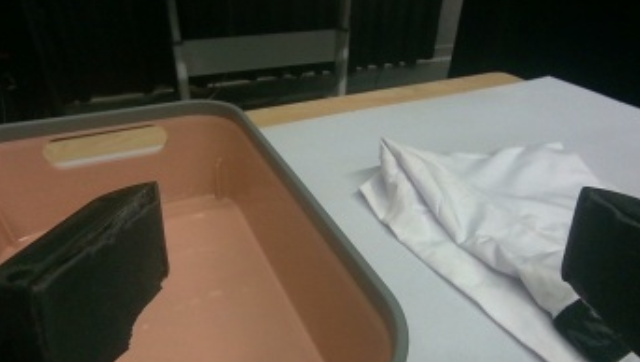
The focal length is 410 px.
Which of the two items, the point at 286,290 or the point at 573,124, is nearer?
the point at 286,290

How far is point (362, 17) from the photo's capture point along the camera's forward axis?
2.36 meters

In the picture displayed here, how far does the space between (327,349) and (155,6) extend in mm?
2050

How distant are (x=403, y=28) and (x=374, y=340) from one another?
2620 mm

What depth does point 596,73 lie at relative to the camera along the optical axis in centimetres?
107.4

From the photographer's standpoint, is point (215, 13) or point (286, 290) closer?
point (286, 290)

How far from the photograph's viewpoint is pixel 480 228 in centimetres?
32.7

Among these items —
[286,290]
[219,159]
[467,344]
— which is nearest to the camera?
[467,344]

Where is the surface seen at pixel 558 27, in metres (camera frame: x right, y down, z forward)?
(0.718, -0.463, 1.201)

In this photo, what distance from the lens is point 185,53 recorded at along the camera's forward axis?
1.72 metres

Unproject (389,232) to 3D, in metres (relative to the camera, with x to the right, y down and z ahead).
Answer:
(0.057, 0.042, 0.333)

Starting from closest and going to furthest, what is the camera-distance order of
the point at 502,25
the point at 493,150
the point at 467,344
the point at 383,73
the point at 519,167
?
the point at 467,344, the point at 519,167, the point at 493,150, the point at 502,25, the point at 383,73

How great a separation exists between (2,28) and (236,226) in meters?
1.37

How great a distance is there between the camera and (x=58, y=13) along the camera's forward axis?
5.750ft

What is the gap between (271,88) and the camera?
2.25m

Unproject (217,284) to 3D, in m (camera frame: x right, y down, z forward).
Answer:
(-0.071, 0.071, 0.279)

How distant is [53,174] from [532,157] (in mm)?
438

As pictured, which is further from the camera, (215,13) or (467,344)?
(215,13)

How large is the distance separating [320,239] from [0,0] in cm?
146.0

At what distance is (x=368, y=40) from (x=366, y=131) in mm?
2143

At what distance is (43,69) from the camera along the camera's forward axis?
1.33 m

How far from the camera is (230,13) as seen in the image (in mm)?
1831

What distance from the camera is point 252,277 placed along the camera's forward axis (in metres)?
0.29
